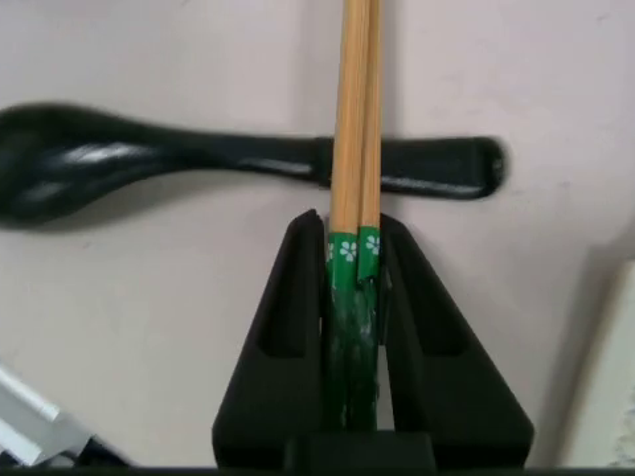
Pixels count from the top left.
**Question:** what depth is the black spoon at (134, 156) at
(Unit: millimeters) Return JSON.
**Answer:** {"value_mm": 117}

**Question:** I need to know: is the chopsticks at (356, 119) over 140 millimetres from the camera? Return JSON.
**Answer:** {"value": false}

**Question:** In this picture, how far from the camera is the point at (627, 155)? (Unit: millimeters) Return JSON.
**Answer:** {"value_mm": 134}

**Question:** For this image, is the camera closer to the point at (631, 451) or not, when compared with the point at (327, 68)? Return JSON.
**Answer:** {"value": true}

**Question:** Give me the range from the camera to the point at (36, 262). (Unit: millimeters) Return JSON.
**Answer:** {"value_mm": 138}

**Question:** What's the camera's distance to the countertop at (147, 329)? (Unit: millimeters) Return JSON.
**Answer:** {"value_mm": 133}

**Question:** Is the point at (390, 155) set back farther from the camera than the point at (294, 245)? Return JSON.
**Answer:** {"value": true}

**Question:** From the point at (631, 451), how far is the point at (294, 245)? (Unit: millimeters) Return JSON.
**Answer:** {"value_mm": 102}

